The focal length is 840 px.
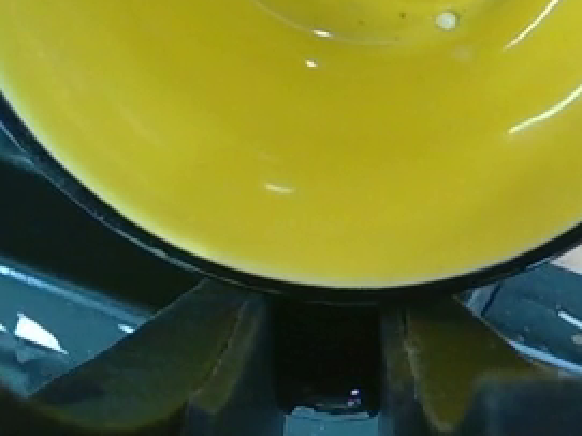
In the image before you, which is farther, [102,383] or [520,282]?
[520,282]

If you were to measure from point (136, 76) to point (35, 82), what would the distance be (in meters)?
0.014

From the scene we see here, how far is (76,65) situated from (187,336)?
0.110 ft

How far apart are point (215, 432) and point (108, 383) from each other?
0.017 metres

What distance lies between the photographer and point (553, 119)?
0.317 ft

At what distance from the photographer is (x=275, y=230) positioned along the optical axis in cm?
10.1

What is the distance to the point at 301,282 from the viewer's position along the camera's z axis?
98mm

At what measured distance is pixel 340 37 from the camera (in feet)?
0.393

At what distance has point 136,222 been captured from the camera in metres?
0.095

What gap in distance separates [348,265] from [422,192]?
1.3 cm

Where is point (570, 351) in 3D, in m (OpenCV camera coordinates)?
(0.073, 0.034, 0.215)

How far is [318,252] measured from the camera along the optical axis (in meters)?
0.099

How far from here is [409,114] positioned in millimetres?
109

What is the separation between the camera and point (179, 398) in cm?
7.4

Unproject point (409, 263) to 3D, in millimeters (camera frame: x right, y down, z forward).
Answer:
(14, 5, 97)

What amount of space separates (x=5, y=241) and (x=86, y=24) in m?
0.104

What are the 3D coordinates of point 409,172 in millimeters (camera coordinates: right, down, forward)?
(15, -6, 103)

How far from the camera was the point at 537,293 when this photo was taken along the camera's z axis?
0.206 metres

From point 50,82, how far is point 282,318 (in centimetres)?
4.1
